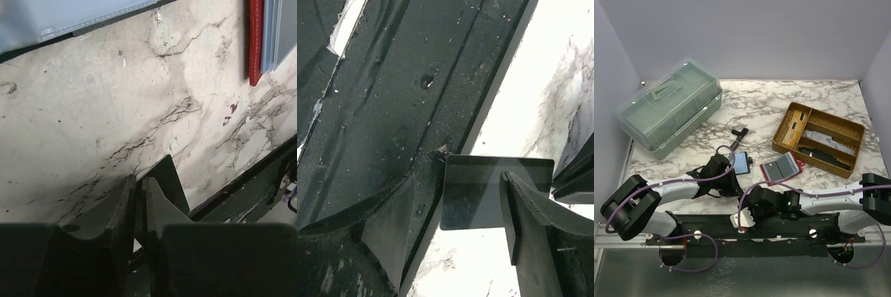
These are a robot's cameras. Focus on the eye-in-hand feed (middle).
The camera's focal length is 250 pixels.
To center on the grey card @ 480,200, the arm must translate right.
